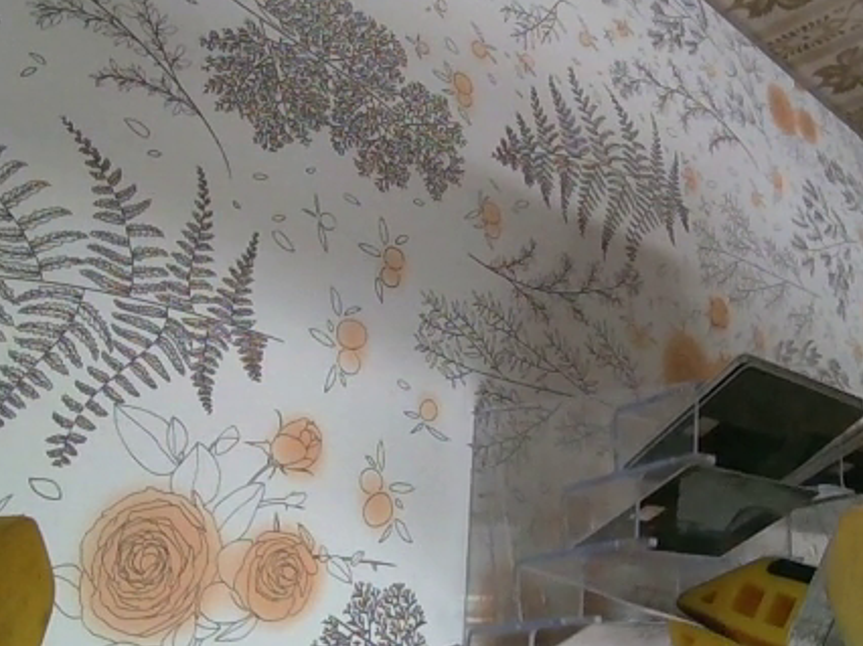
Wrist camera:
[INFO] gripper tip distance to the stand near (681, 511) (inches): 7.4
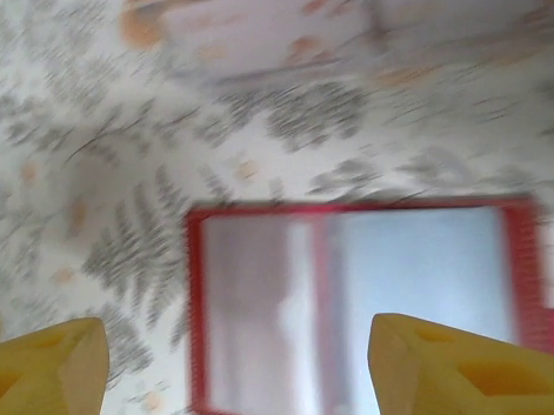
[INFO] gripper tip distance to the holder near (359, 309) (inches): 4.9
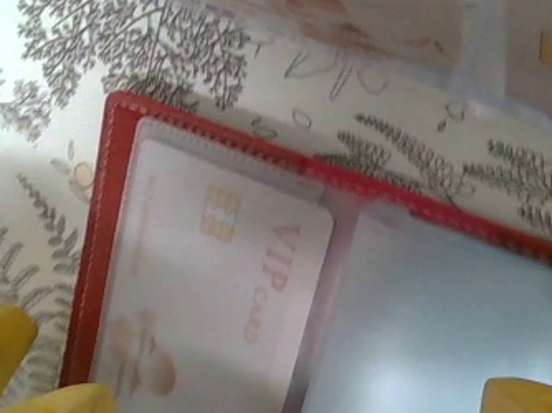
[INFO] gripper tip distance to the red card holder near (113, 202) (inches): 3.9
